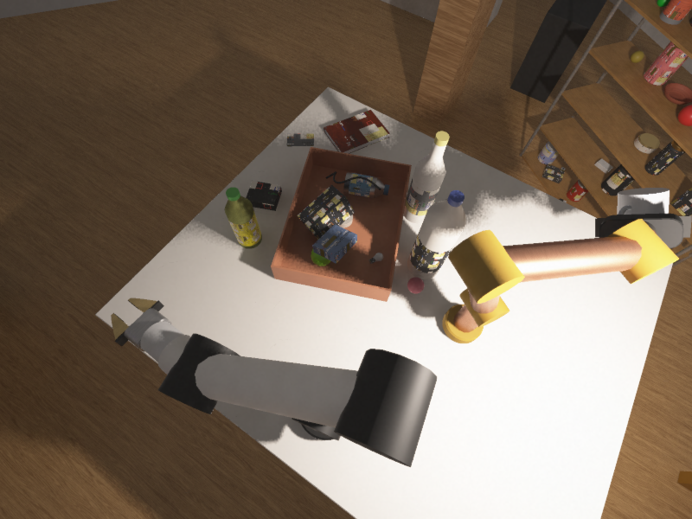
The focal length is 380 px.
<question>Measure the box at <326, 212> to the point at <176, 266>, straight line. Reply in plain English.</question>
<answer>The Euclidean distance from the box at <326, 212> to the point at <176, 266> measures 42.6 centimeters.</answer>
<question>Check whether the distance from the camera to the box at <326, 212> is below 240 centimeters.</question>
<answer>Yes</answer>
<question>Which is nearest the camera out of the point at <327, 388> and the bottle at <426, 181>? Reply in plain English.</question>
<answer>Looking at the point at <327, 388> and the bottle at <426, 181>, the camera sits closer to the point at <327, 388>.</answer>
<question>Estimate how far from the lens the point at <388, 246> is. Reply in plain English.</question>
<answer>The point at <388, 246> appears at a camera distance of 104.8 centimeters.</answer>
<question>What is the depth value of the point at <393, 195>? Reply in plain English.</question>
<answer>The estimated depth of the point at <393, 195> from the camera is 112.6 centimeters.</answer>
